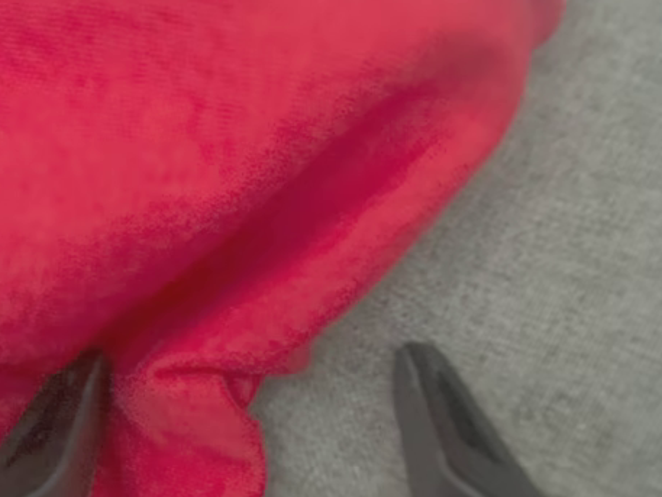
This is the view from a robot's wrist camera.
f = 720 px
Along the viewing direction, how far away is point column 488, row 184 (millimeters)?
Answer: 99 mm
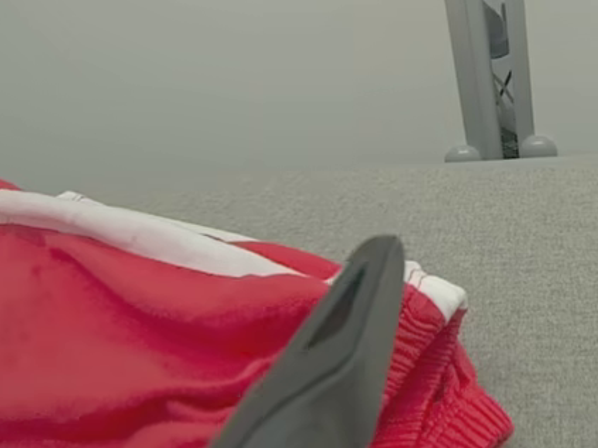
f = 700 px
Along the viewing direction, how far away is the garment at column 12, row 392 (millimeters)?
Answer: 211 mm
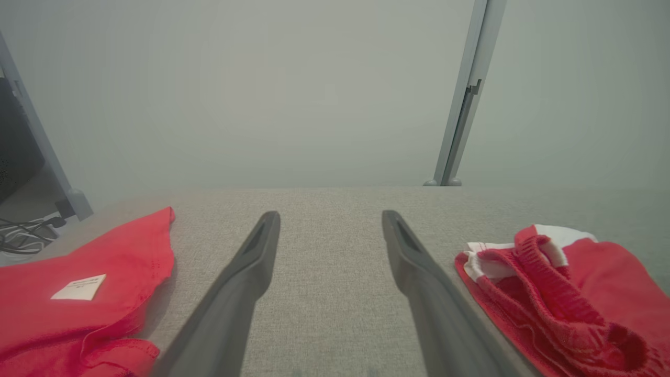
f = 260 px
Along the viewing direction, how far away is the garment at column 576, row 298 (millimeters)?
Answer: 154 mm
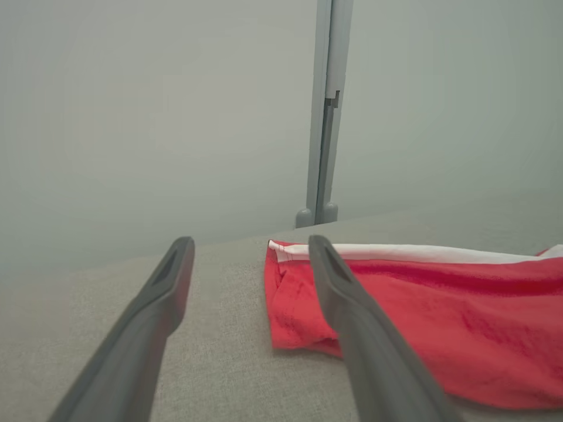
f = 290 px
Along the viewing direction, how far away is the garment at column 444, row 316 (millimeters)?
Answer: 225 mm
